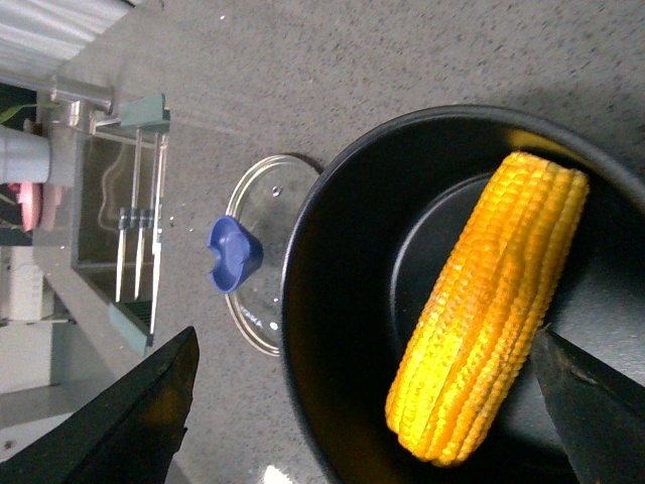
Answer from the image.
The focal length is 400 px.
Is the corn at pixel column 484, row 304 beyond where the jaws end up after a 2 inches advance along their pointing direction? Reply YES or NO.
YES.
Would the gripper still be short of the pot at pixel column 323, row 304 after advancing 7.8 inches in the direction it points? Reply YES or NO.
NO.
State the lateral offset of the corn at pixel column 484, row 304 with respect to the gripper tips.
Right by 2.4 inches.
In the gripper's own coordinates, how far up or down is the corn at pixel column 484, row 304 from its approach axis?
Down by 1.5 inches.
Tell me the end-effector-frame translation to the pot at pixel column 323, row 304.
Left by 0.3 inches, down by 2.9 inches and forward by 4.3 inches.
